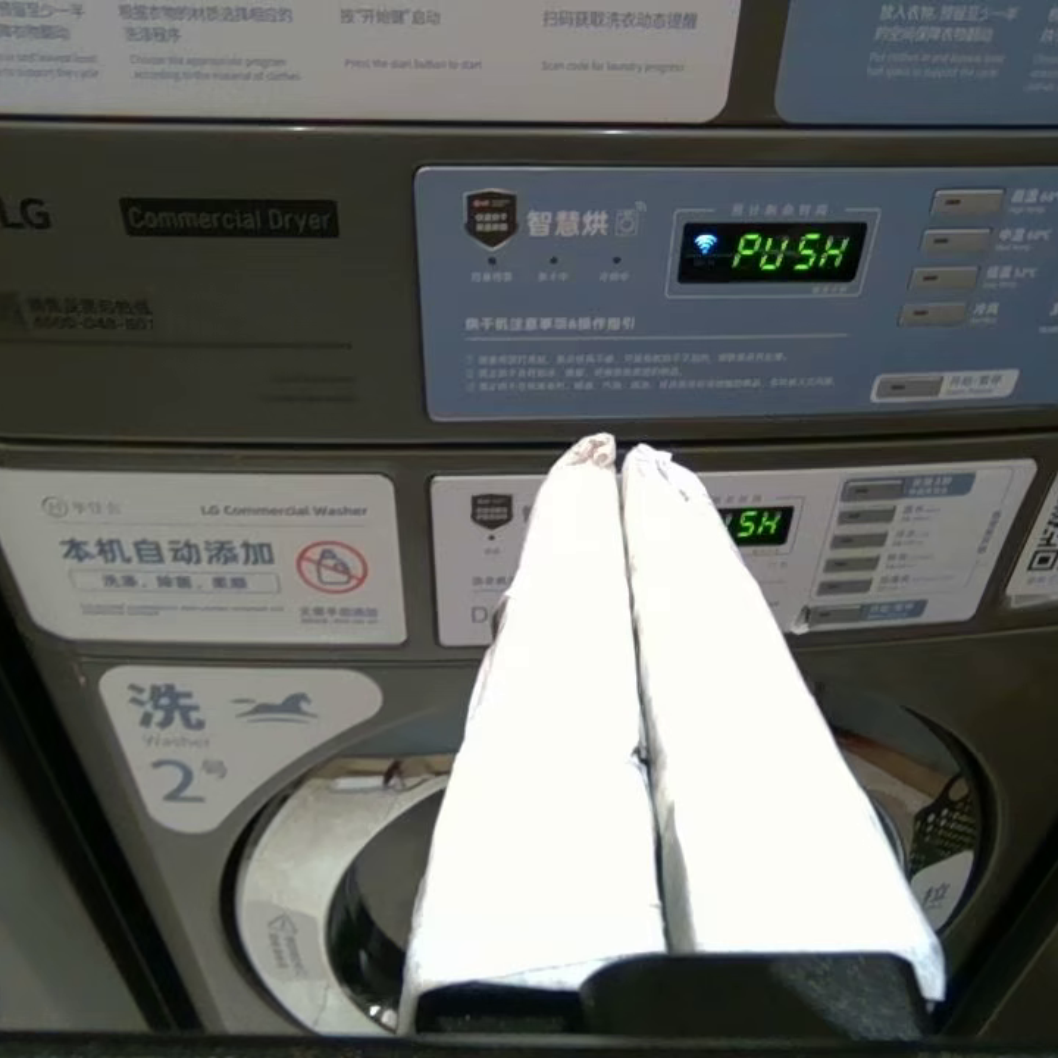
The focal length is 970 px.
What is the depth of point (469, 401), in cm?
39.8
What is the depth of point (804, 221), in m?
0.357
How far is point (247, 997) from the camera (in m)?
0.731
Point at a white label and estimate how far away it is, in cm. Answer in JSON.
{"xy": [153, 556], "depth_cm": 44.9}
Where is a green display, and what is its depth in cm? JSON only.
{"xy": [760, 526], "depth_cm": 45.4}
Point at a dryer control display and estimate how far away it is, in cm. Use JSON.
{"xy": [637, 291], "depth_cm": 37.1}
